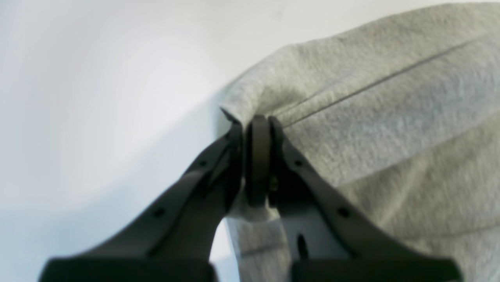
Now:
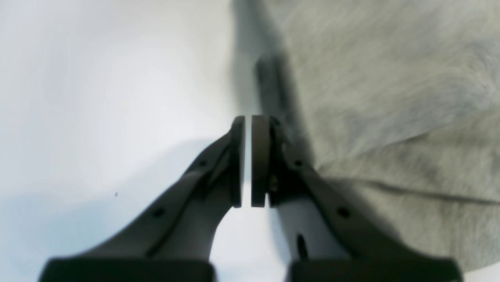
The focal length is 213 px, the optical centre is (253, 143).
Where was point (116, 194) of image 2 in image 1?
hidden
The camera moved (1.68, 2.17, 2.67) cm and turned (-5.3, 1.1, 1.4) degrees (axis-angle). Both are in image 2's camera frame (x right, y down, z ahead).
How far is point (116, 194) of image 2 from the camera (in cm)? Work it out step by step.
In image 1: hidden, so can't triangulate
Depth by eye ≈ 18.2 cm
